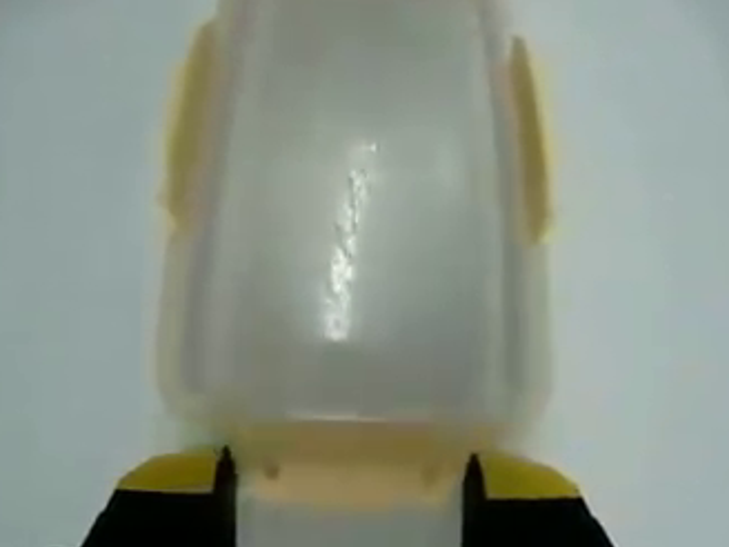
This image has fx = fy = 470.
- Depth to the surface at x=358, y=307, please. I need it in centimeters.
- It's about 13.1 cm away.
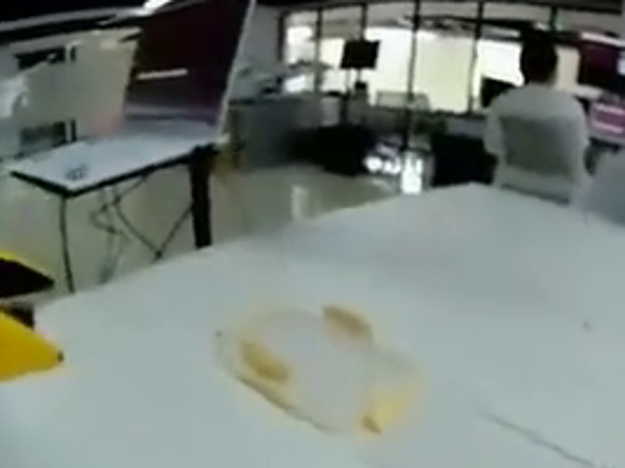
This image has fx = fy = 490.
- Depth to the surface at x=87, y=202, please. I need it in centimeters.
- It's about 102.2 cm away.
